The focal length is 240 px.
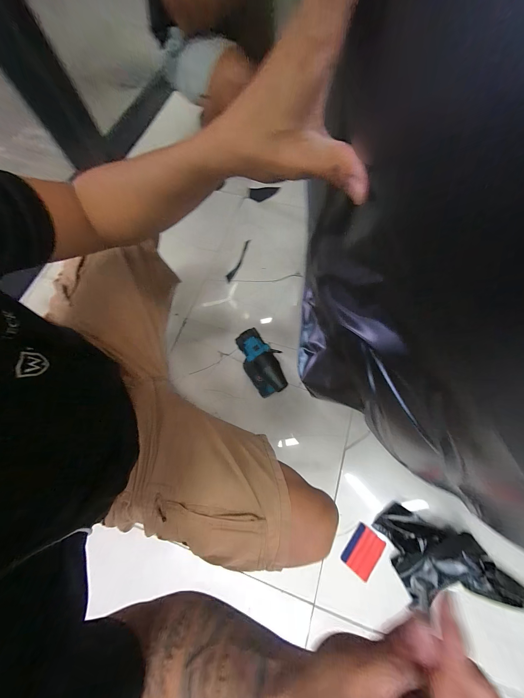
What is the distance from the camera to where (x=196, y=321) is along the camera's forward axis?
0.826m

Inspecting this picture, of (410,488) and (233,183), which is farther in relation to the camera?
(233,183)

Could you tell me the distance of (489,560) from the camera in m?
0.534

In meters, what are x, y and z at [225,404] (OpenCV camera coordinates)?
(-0.111, 0.170, 0.728)

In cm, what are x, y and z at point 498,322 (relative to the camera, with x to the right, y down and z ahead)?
(44.7, -5.0, 44.8)

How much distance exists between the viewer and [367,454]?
2.213 feet

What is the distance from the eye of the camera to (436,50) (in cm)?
17.6

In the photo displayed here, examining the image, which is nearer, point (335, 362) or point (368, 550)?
point (335, 362)

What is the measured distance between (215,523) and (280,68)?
461 mm

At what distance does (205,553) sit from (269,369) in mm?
316

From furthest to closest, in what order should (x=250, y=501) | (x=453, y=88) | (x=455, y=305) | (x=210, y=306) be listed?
(x=210, y=306) → (x=455, y=305) → (x=250, y=501) → (x=453, y=88)

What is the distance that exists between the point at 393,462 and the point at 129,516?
0.624 m

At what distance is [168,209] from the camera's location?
0.247 meters

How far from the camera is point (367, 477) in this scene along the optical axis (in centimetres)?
65.5

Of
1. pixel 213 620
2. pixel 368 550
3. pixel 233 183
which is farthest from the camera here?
pixel 233 183

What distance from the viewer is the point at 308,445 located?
67.4 centimetres

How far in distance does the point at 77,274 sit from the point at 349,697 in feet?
1.771

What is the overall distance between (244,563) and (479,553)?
0.573 m

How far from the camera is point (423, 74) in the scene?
7.54 inches

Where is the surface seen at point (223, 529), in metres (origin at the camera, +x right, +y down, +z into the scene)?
(-0.055, 0.259, 0.339)

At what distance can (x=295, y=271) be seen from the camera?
865 mm

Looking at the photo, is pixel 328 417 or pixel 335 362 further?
pixel 328 417

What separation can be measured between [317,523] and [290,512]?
1.72 inches
